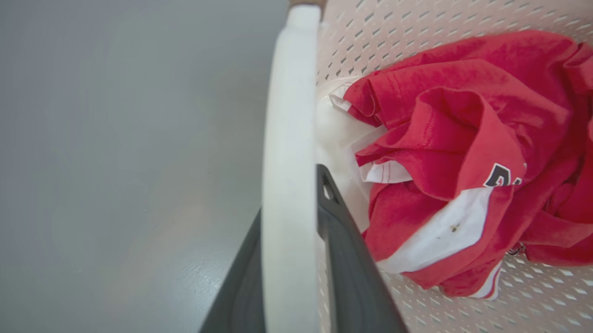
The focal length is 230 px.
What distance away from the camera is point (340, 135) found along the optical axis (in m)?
0.170

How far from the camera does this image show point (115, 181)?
18.1cm

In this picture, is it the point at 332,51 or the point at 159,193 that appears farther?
the point at 159,193

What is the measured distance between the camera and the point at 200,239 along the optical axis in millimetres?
195

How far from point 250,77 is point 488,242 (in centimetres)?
21.1

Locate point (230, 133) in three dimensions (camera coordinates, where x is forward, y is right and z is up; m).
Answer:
(0.196, -0.056, 0.022)

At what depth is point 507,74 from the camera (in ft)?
0.439

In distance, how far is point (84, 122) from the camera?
0.176 metres

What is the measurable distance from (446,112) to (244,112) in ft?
0.488

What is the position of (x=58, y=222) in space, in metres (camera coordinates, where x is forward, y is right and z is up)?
(0.174, -0.191, -0.051)

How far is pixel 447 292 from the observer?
161mm

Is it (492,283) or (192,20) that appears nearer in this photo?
(492,283)

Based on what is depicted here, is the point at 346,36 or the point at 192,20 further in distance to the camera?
the point at 192,20

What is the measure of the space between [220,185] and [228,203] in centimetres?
1.7

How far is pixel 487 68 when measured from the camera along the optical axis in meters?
0.136

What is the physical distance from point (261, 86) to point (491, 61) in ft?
0.551

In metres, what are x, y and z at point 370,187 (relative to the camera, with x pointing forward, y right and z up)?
(0.164, 0.055, -0.020)

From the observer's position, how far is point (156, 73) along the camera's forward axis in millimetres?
185

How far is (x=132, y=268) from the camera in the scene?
186 mm

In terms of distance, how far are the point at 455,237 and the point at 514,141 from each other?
67mm

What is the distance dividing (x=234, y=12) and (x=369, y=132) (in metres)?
0.154
